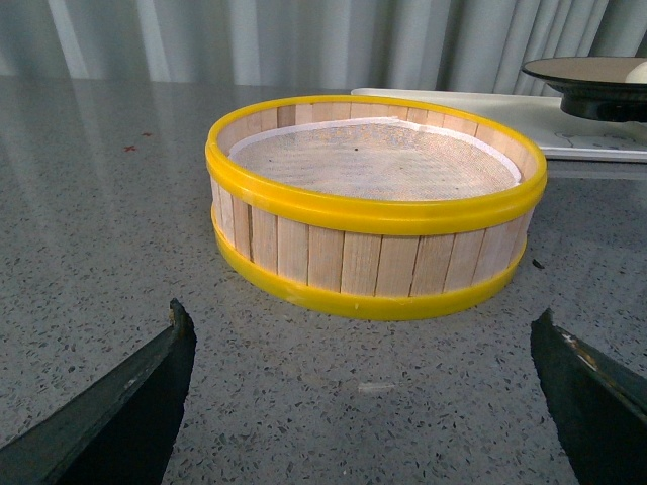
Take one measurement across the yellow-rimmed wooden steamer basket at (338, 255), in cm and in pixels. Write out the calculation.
Actual span ≈ 17.5 cm
Opposite edges: (213, 194), (528, 221)
Apparent span = √((528 − 213)² + (221 − 194)²) = 316 px
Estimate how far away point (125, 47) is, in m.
0.70
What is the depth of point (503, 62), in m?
0.68
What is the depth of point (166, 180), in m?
0.35
